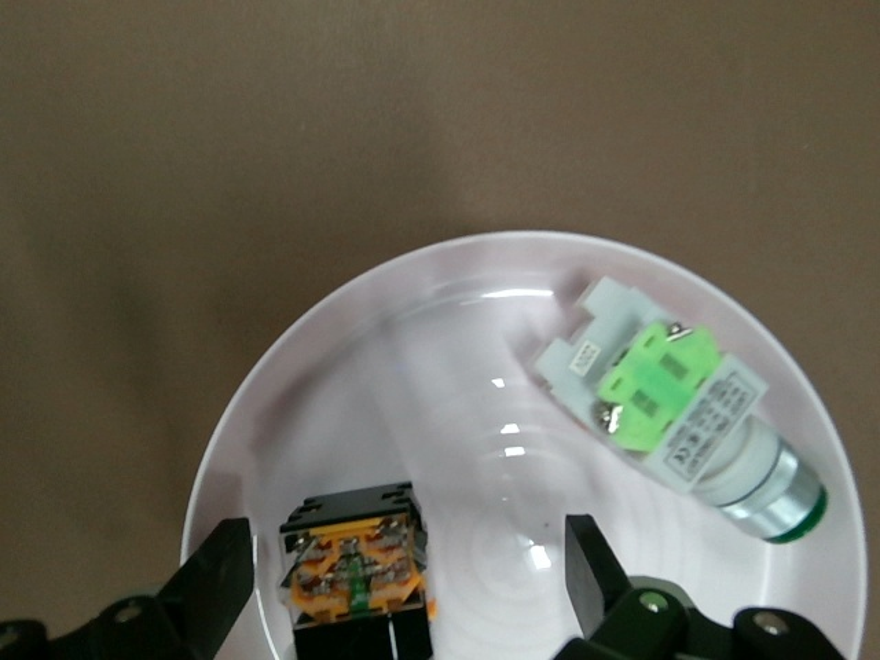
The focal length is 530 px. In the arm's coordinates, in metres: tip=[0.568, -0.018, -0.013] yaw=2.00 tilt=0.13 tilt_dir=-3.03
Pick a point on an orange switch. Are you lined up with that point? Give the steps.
Orange switch: at (359, 565)
Where the gripper would land: (408, 525)
Error right in the picture ~ -0.011 m
Error up in the picture ~ 0.002 m
Picture right, in the arm's axes = (cos(yaw), sin(yaw)) = (cos(2.00), sin(2.00)) = (-0.416, 0.909)
Picture up, in the arm's axes = (-sin(yaw), cos(yaw)) = (-0.909, -0.416)
Move = error right * picture right + error up * picture up = -0.011 * (-0.416, 0.909) + 0.002 * (-0.909, -0.416) = (0.003, -0.011) m
New position = tip + move = (0.568, -0.018) + (0.003, -0.011) = (0.571, -0.029) m
Distance to move = sqrt(0.003**2 + (-0.011)**2) = 0.011 m
Lined up (within 0.02 m)? 0.011 < 0.02, so yes
